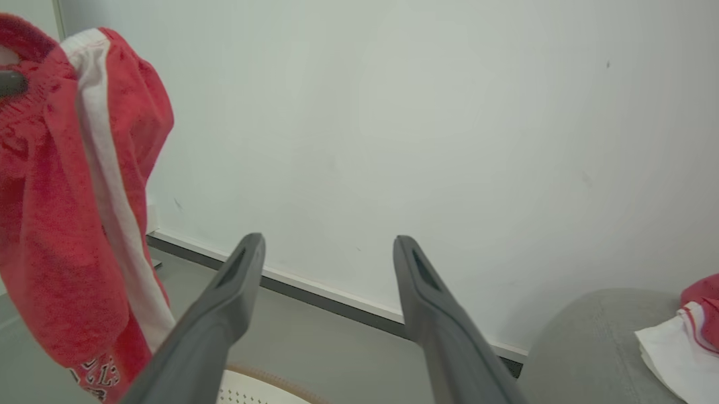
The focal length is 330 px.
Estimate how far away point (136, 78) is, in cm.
18.2
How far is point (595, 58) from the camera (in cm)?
43.4
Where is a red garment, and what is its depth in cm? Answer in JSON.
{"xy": [46, 151], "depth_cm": 16.5}
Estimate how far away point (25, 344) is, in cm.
68.3
